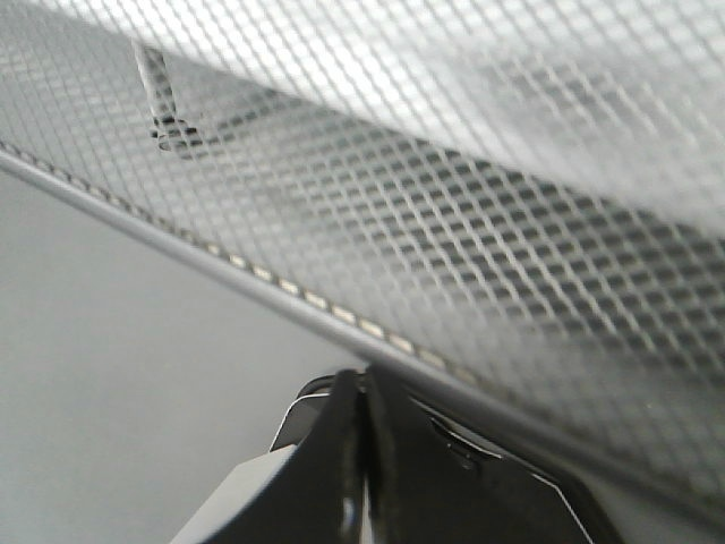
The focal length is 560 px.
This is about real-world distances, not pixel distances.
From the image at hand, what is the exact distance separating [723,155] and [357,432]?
0.467 ft

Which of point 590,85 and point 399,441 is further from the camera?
point 590,85

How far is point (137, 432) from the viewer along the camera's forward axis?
1030mm

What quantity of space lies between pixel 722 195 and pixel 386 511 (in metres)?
0.149

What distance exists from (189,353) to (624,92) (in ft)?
3.178

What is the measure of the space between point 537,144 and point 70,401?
1.133 m

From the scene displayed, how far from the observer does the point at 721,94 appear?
0.536 ft

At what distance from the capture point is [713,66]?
0.533 ft

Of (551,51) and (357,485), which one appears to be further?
(551,51)

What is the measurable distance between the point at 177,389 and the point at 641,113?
3.250 feet

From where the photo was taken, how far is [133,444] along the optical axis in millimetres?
1029

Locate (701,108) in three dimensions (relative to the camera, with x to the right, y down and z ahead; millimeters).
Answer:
(101, -44, 166)

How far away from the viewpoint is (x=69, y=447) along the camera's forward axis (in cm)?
106.5

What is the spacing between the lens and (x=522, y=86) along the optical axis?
0.598 feet

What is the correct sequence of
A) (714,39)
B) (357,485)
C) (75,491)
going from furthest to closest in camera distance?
(75,491) > (714,39) > (357,485)

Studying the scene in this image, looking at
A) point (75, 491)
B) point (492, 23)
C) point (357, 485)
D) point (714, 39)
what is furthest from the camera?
point (75, 491)

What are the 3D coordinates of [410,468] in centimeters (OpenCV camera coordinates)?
(0.7, 2.8, 7.5)

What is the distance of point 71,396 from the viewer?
42.72 inches

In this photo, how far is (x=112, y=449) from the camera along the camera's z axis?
40.94 inches

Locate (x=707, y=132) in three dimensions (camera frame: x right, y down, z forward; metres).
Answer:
(0.103, -0.038, 0.167)

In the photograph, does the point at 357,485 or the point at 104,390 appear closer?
the point at 357,485

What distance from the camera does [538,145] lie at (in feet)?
0.602
